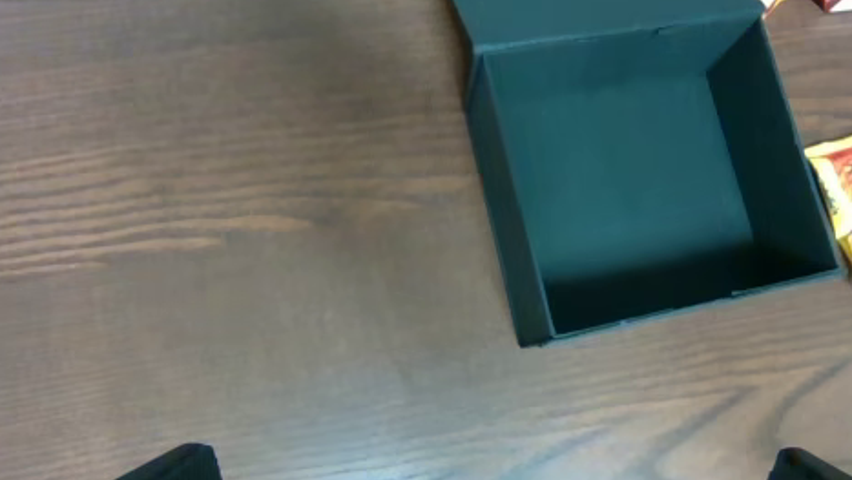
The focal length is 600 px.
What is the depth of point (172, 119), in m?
0.409
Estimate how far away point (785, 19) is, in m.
0.491
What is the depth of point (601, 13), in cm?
37.8
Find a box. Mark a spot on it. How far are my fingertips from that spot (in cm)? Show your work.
Where the fingertips would meet: at (482, 478), depth ≈ 9.5 cm
Box: at (655, 210), depth ≈ 44.5 cm
Ahead = object depth - fingertip depth = 44.5 - 9.5 = 35.0 cm
Right of the fingertips ≈ 12.7 cm
Down from the fingertips ≈ -7.7 cm
Total distance = √(ahead² + right² + down²) = √(35.0² + 12.7² + (-7.7)²) = 38.0 cm
